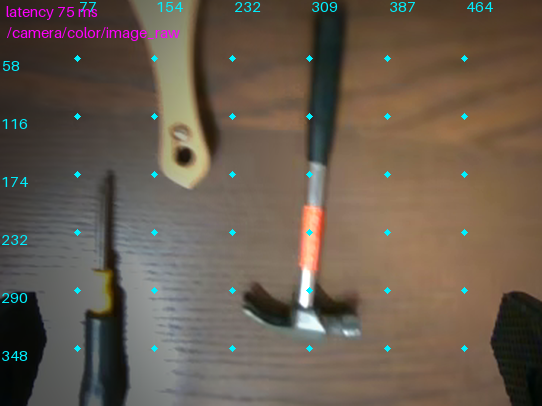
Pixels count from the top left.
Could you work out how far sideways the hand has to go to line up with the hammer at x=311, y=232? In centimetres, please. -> Right by 2.5 centimetres.
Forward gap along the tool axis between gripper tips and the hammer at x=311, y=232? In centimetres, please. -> 14.9 centimetres.
